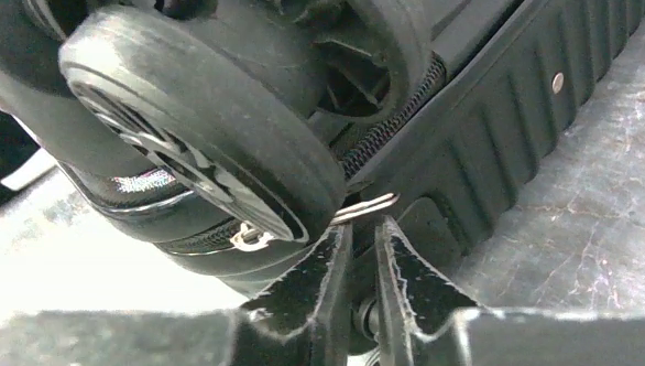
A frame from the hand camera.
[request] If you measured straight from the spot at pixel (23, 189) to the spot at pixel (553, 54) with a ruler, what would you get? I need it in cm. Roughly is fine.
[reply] approx 64cm
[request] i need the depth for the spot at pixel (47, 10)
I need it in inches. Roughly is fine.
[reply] I'd estimate 3in.
